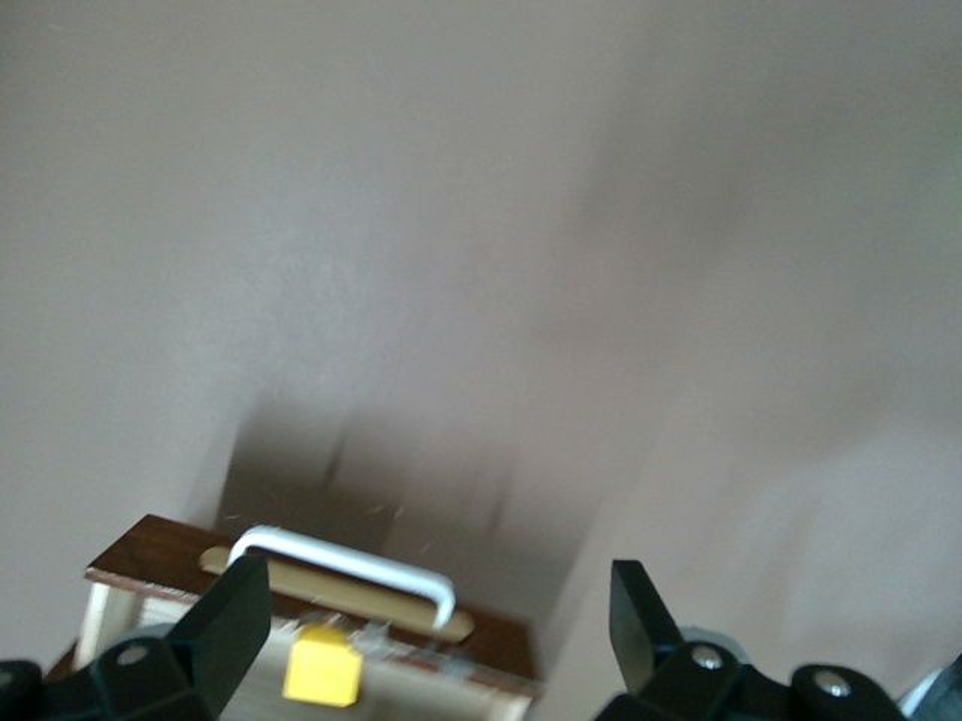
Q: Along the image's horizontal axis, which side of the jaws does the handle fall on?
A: Left
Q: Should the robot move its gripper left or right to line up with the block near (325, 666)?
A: Left
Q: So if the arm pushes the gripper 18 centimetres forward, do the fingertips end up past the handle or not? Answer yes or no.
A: No
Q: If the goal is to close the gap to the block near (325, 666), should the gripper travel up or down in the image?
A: Down
